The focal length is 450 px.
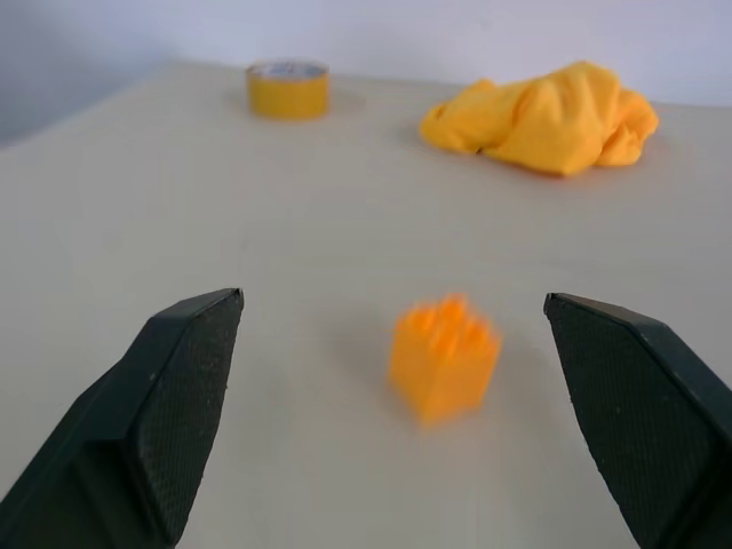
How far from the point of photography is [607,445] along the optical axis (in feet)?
0.254

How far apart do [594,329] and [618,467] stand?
0.079ft

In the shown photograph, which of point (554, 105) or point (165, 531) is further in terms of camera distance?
point (554, 105)

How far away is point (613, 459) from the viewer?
76 mm

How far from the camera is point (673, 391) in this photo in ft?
0.210

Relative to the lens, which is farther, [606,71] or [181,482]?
[606,71]

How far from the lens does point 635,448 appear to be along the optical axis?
0.232ft

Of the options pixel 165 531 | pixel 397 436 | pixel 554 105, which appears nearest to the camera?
pixel 165 531

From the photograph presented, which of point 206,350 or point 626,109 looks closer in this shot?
point 206,350

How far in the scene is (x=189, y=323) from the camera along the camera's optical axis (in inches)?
2.92

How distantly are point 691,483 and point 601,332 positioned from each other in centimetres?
2.8

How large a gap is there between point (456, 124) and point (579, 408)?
38.6 centimetres

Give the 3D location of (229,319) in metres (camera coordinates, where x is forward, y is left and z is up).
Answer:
(0.095, 0.029, -0.009)

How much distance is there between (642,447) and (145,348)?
0.257ft

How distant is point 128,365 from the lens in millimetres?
65

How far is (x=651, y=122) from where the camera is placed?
0.447 meters

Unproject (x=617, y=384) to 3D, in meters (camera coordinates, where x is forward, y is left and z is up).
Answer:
(0.076, -0.043, -0.019)

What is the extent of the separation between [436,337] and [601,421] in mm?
92

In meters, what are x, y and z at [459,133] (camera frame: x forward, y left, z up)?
(0.430, -0.089, 0.137)

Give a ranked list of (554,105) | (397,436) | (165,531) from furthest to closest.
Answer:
(554,105) > (397,436) > (165,531)

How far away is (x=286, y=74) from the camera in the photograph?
0.513 metres

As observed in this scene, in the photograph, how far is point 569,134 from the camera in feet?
1.259

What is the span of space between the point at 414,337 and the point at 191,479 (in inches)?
4.50
